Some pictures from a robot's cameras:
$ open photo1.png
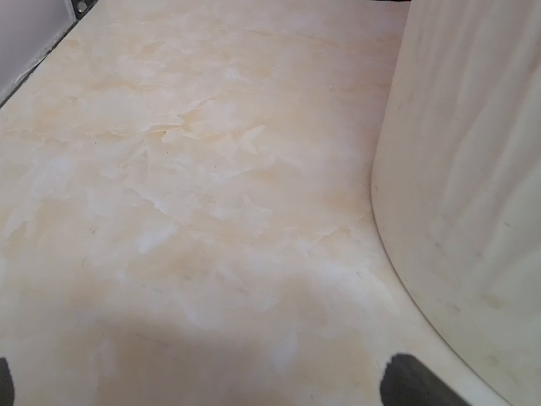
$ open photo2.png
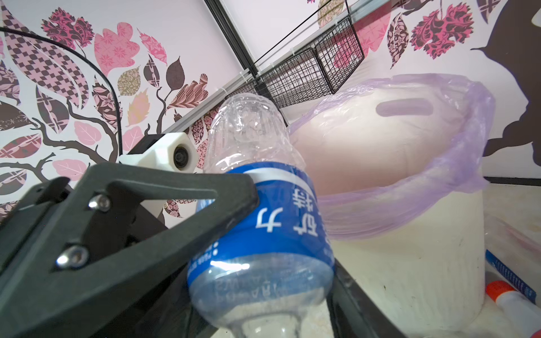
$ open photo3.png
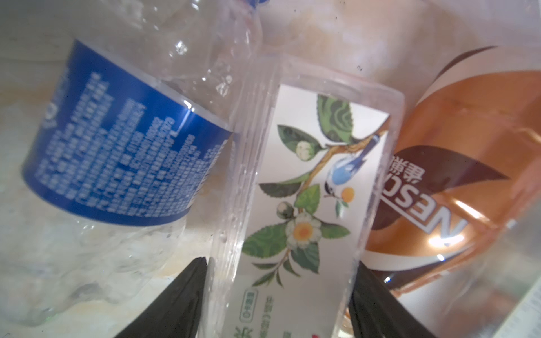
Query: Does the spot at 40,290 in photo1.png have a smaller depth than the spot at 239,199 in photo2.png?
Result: No.
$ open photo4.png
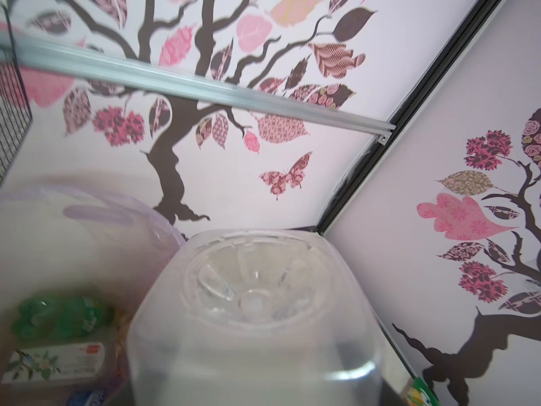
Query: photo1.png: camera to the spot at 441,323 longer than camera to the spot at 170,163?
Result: No.
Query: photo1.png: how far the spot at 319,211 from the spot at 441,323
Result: About 74 mm.
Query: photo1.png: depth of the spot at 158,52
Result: About 319 mm.
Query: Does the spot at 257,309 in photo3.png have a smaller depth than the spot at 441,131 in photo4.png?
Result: Yes.
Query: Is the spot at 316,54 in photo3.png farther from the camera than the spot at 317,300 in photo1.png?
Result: No.
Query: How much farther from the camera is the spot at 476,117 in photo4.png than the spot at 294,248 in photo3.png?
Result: 513 mm.
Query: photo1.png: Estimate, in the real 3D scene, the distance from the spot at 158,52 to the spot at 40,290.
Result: About 213 mm.
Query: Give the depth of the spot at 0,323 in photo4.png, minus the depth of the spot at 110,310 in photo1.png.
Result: 111 mm.
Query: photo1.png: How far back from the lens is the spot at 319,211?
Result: About 230 mm.
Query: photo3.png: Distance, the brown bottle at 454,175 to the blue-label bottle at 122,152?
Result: About 119 mm.
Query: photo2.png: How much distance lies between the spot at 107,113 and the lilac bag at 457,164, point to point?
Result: About 639 mm.
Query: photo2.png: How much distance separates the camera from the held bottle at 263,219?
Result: About 70 mm.
